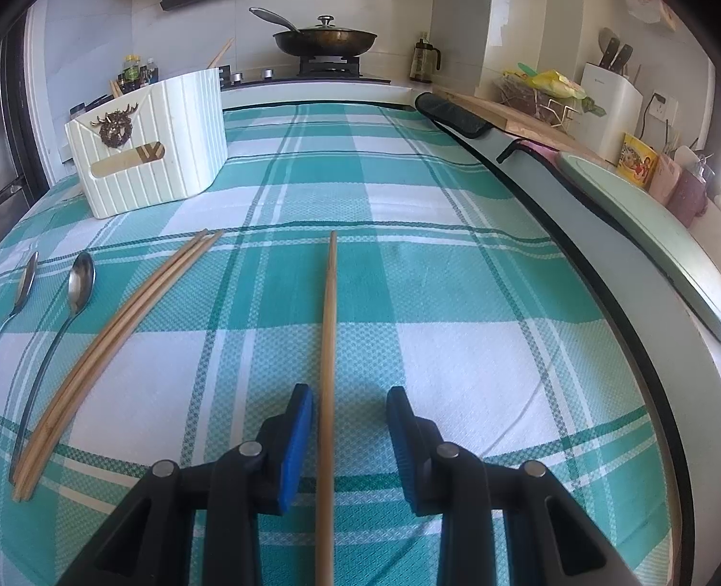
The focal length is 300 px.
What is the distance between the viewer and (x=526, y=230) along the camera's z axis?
0.243 meters

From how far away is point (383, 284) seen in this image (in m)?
0.175

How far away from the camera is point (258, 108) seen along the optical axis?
21.74 inches

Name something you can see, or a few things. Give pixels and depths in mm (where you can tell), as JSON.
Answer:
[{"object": "lidded wok", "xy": [325, 38]}, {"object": "knife block", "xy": [610, 106]}, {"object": "lone chopstick", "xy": [328, 348], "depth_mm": 137}, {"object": "bench", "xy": [473, 368], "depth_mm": 138}, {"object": "stove", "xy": [326, 65], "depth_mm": 696}]

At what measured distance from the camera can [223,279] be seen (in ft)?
0.558

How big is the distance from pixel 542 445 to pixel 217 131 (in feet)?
1.265

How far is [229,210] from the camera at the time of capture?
22.8cm

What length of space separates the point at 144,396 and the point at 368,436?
4.37 inches

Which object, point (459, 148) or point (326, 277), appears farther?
point (459, 148)

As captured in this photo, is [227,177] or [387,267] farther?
[227,177]

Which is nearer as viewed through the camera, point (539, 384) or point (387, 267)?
point (539, 384)

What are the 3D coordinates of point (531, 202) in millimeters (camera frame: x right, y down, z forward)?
(186, -101, 272)

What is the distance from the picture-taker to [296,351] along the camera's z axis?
0.138 meters

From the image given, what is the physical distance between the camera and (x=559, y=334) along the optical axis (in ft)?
0.514

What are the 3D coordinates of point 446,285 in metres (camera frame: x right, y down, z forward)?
(0.054, -0.005, 0.179)

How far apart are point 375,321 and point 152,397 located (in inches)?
4.82

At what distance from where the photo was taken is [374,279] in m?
0.178

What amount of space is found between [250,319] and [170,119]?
202mm
